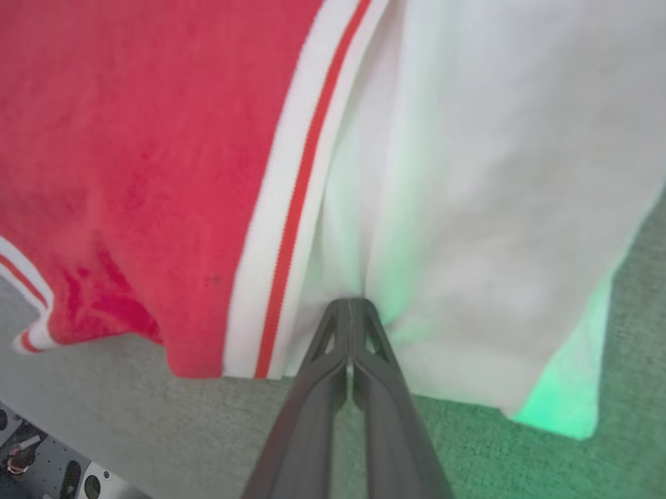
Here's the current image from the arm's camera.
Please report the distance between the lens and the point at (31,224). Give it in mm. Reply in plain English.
Depth: 120mm.
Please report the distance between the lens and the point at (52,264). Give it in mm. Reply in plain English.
Depth: 118mm.
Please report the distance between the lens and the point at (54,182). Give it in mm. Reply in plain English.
Depth: 111mm.
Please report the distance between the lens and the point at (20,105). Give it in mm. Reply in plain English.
Depth: 117mm.
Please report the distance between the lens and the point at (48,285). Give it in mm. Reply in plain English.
Depth: 121mm.
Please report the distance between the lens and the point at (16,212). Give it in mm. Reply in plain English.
Depth: 122mm.
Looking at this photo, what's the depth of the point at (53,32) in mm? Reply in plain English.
Looks like 116mm.
